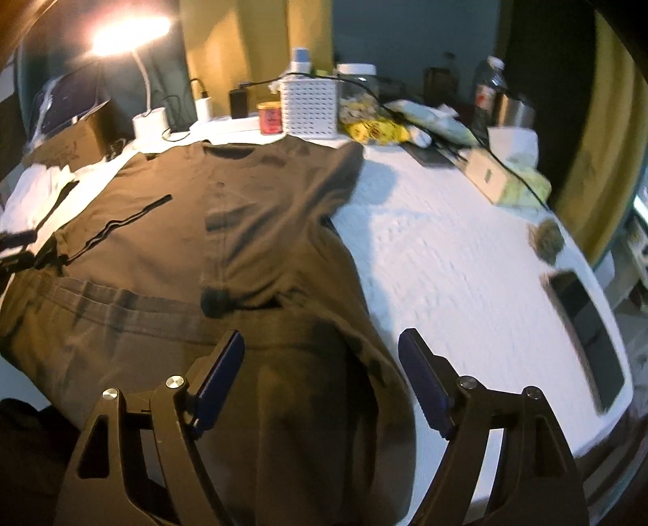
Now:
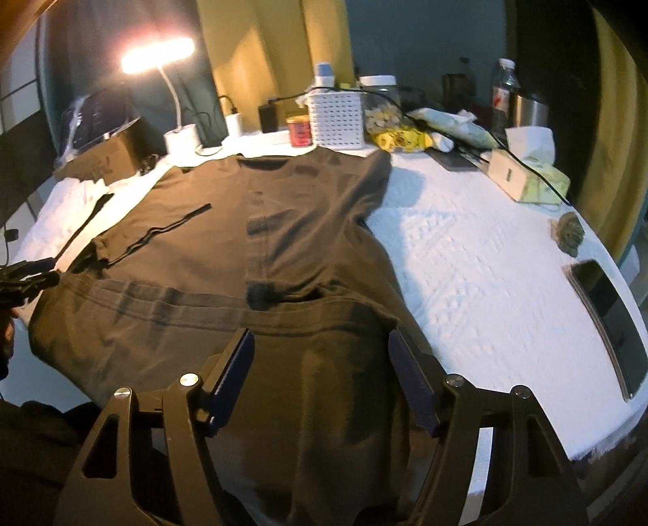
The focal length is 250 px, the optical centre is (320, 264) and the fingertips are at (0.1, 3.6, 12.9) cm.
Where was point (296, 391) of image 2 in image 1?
[251, 410]
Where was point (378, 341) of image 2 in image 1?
[339, 361]
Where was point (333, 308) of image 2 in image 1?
[289, 322]
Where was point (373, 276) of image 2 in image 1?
[336, 285]
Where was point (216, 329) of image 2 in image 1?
[170, 339]
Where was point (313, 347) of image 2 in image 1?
[269, 363]
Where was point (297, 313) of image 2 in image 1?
[253, 324]
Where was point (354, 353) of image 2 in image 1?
[313, 374]
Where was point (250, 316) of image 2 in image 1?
[204, 325]
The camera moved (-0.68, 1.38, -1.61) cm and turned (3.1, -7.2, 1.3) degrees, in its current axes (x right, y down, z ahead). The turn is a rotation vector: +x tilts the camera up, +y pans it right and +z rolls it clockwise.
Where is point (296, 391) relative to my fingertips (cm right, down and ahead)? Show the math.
Match in image 1: (251, 410)
Lens distortion: too large to triangulate
Estimated depth: about 13.8 cm
Right of the camera: about -1.5 cm
Down from the camera: about 7.8 cm
Offset = (right, down, depth) - fingertips = (-1.5, 7.8, 13.8) - (0.1, 3.6, 12.9) = (-1.6, 4.2, 0.9) cm
Between the fingers? no
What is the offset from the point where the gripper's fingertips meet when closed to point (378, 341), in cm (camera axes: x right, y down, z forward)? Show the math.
Match in image 1: (339, 361)
Lens distortion: small
Without the rotation = (339, 361) rotated by (-3.1, 7.2, -1.3) degrees = (374, 378)
Disparity in y = 378 - 341 = 37 px
Pixels from centre = 378 - 264 = 114 px
Depth = (focal length * move down - pixels from centre * move ahead) / disparity = (250 * 1.38 - 114 * (-1.61)) / 37 = (345 - (-183.54)) / 37 = 528.54 / 37 = 14.3 cm
Right of the camera: about 3.5 cm
Down from the camera: about 4.7 cm
Offset = (right, down, depth) - fingertips = (3.5, 4.7, 14.3) - (0.1, 3.6, 12.9) = (3.4, 1.1, 1.4) cm
Between the fingers? maybe
